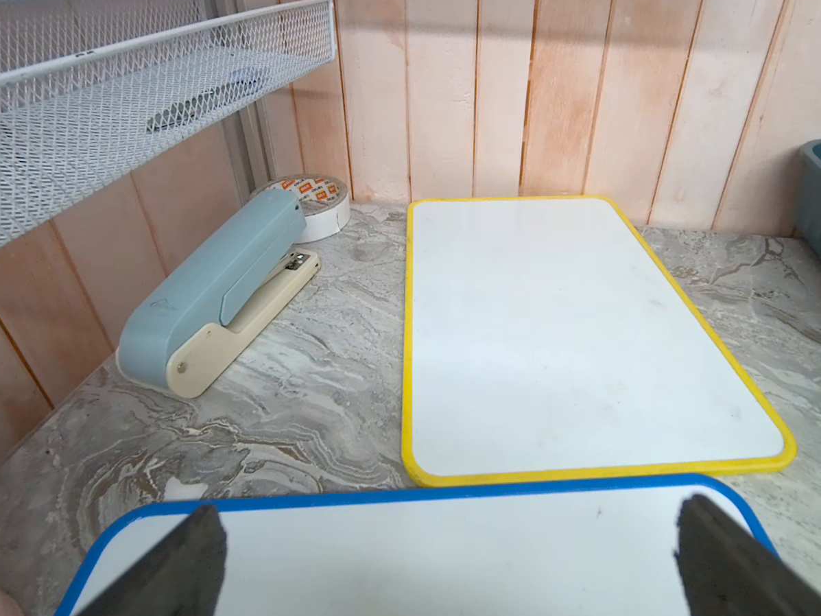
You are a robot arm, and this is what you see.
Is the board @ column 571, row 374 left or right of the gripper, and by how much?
right by 0.075 m
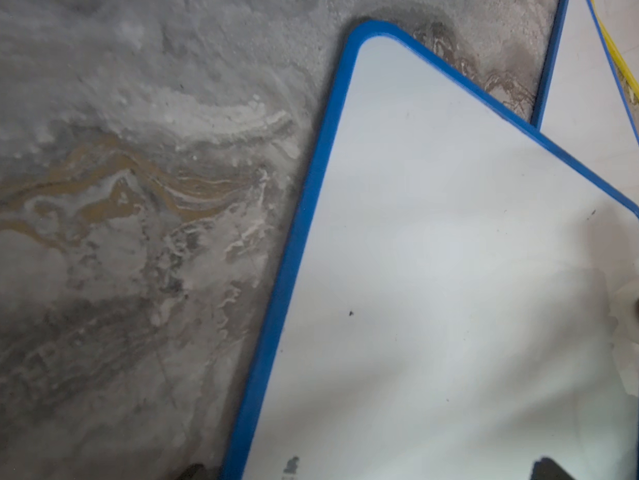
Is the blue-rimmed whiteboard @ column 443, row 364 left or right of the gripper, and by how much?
right by 0.031 m
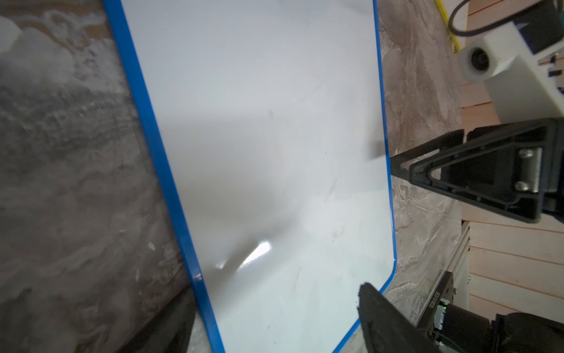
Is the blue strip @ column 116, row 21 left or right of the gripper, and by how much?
left by 0.061 m
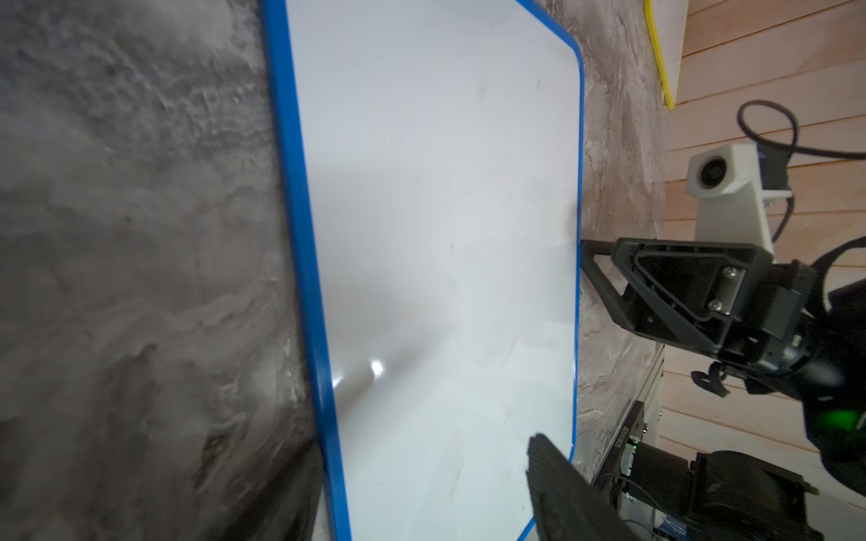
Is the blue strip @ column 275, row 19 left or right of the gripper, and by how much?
left by 0.039 m
